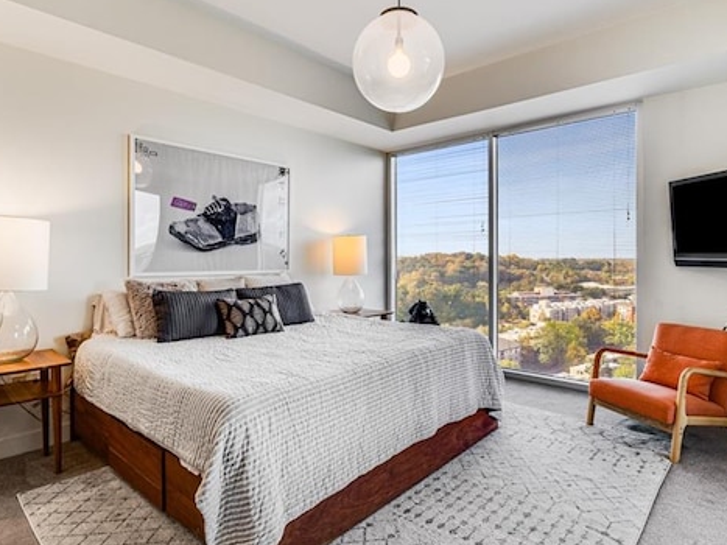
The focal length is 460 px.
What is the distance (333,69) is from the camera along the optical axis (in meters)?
4.10

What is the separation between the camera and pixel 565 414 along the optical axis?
352 cm

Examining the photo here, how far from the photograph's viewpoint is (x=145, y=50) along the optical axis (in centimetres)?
292

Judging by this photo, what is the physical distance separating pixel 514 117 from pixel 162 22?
304 cm

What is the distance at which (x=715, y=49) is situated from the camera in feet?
9.40

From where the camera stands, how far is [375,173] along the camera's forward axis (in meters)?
5.59

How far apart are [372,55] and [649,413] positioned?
2.68 metres

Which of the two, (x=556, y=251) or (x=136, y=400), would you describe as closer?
(x=136, y=400)

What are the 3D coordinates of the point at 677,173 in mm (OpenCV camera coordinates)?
(2556, -804, 3599)

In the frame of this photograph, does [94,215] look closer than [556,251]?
Yes

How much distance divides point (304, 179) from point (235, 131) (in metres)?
0.87

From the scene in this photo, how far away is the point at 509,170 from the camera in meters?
4.63

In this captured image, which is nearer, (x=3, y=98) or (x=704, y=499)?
(x=704, y=499)

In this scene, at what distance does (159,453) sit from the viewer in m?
2.14

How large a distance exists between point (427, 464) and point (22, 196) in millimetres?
2987

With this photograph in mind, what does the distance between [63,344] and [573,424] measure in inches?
142

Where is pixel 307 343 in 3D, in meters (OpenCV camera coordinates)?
(-0.35, 0.45, 2.92)

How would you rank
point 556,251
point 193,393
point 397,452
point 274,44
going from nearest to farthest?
point 193,393, point 397,452, point 274,44, point 556,251

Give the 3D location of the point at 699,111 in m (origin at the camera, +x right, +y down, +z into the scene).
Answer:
(2.66, -1.28, 3.49)

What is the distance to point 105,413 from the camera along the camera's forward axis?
267 centimetres

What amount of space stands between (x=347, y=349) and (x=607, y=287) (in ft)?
8.76

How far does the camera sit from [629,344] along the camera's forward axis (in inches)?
154

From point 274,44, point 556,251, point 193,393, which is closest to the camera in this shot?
point 193,393
